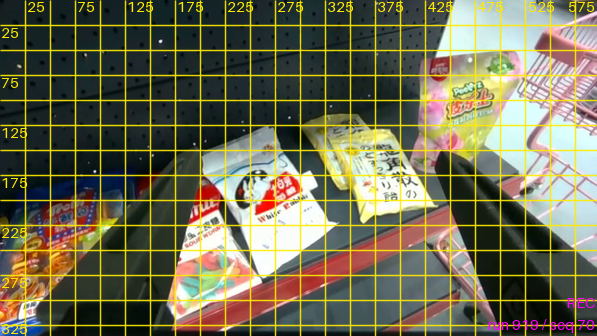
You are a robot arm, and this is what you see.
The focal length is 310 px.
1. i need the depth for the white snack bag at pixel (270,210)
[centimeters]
46.5 cm
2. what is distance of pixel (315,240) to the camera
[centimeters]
46.6 cm
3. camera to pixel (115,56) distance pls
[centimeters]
43.0 cm
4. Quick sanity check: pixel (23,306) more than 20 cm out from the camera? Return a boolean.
true
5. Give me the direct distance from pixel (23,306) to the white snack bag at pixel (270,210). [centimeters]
32.5 cm
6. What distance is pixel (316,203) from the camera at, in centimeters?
48.6 cm
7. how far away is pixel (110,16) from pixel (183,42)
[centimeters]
9.4 cm
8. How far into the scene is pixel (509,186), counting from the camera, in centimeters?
55.7 cm
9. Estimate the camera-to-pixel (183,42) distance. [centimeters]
45.5 cm
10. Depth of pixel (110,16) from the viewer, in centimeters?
40.0 cm
